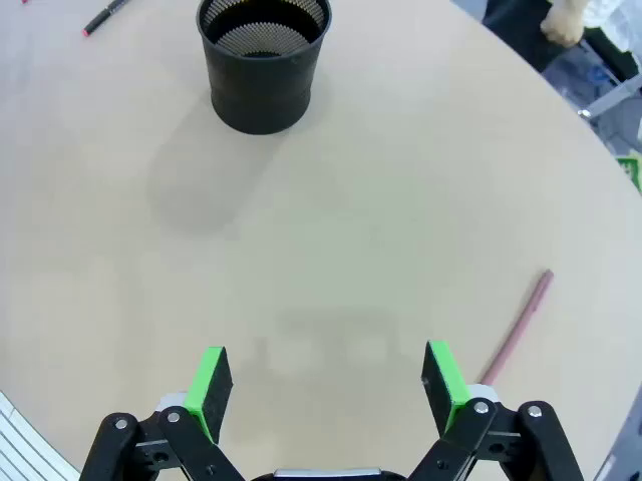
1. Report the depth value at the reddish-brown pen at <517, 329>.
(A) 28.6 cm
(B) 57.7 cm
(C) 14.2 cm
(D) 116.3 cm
(A)
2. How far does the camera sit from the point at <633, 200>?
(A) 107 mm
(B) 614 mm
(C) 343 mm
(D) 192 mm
(C)
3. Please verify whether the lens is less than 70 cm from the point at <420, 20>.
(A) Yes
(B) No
(A)
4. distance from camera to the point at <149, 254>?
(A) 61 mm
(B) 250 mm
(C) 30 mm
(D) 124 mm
(B)
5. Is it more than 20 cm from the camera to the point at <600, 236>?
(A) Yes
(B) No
(A)
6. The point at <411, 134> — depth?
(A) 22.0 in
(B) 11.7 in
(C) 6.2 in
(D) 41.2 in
(B)
